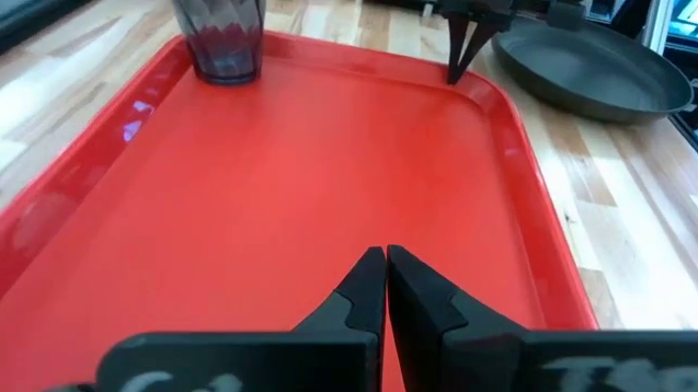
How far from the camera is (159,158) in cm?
27.1

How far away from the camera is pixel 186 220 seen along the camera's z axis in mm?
240

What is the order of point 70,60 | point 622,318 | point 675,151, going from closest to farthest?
point 622,318
point 70,60
point 675,151

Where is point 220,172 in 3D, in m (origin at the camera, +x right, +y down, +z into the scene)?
(-0.098, -0.018, 0.272)

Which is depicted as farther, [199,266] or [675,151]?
[675,151]

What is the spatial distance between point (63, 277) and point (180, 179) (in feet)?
0.305

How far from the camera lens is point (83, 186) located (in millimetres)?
237

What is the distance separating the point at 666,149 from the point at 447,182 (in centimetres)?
29.7

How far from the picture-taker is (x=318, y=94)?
1.176ft

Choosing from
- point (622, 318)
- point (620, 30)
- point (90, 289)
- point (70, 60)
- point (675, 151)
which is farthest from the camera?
point (620, 30)

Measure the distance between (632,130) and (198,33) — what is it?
18.90 inches

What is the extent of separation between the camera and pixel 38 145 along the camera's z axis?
26.5 cm

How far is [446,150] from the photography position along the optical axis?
1.089ft

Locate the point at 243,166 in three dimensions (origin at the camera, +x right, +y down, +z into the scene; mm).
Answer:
(-83, -23, 279)

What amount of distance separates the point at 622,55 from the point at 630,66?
0.87 inches

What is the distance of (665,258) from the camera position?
28.6 centimetres

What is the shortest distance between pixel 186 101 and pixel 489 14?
0.291 meters

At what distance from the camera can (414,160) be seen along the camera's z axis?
1.035 feet

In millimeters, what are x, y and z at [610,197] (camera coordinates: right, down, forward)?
(244, 2, 326)

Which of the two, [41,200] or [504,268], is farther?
[504,268]

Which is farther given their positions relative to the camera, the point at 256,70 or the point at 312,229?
the point at 256,70

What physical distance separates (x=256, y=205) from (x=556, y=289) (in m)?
0.211

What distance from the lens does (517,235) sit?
275 mm
